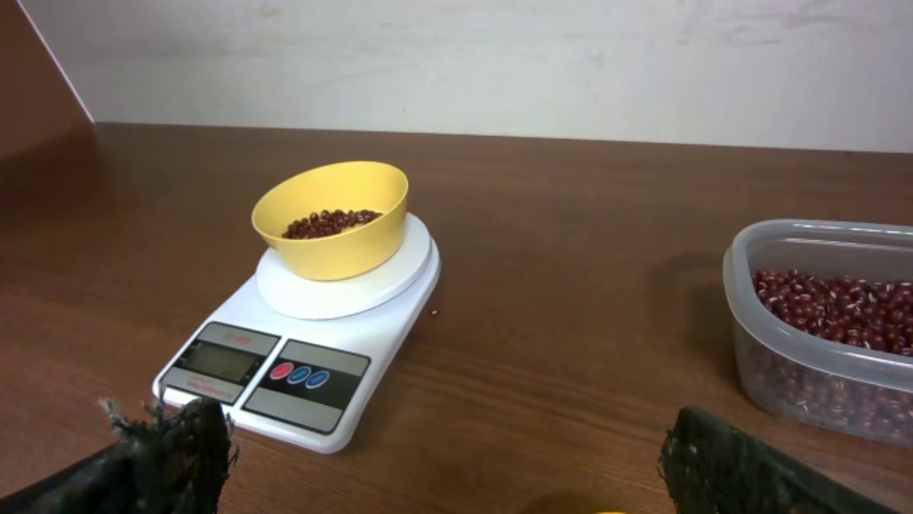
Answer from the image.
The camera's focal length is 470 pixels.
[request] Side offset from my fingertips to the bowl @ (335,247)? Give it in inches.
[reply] Close to 3.1 in left.
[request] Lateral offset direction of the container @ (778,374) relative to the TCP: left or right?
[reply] My answer: right.
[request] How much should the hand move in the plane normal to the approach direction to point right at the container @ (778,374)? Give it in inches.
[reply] Shift 6.6 in right and 3.3 in down.
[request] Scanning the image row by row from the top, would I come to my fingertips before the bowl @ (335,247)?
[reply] No.
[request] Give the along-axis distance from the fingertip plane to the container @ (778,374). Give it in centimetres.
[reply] Estimated 12.1 cm.
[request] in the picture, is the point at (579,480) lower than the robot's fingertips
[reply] Yes.
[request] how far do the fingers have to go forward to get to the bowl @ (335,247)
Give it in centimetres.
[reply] 21.2 cm ahead.
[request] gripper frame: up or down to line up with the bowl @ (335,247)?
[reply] The gripper should go down.
